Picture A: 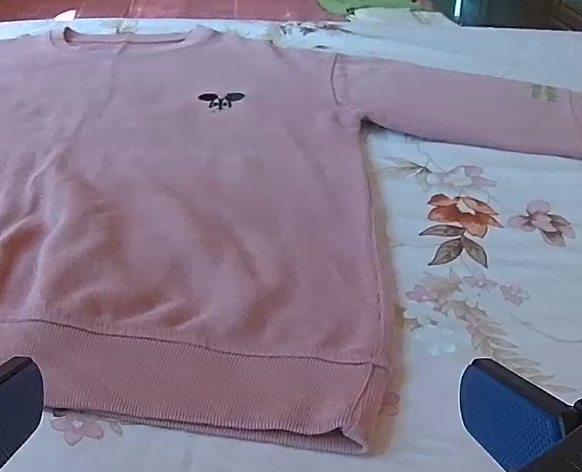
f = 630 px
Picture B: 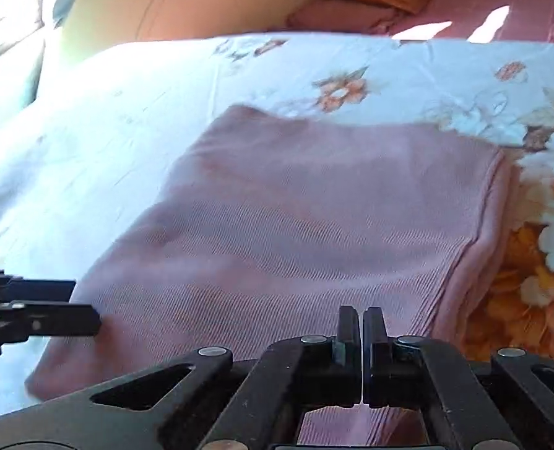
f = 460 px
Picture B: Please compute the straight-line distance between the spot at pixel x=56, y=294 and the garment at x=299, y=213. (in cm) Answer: 16.4 centimeters
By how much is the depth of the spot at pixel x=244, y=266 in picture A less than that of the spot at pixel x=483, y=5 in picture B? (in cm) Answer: 101.5 centimeters
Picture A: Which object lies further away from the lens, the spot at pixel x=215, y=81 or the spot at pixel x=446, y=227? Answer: The spot at pixel x=215, y=81
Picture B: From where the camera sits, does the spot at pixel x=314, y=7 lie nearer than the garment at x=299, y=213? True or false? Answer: False
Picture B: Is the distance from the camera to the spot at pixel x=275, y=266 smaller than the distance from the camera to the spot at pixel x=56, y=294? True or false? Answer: True
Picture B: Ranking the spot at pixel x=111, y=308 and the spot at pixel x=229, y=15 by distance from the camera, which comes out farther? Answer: The spot at pixel x=229, y=15
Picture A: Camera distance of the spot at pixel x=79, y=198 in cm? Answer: 43.2 centimeters
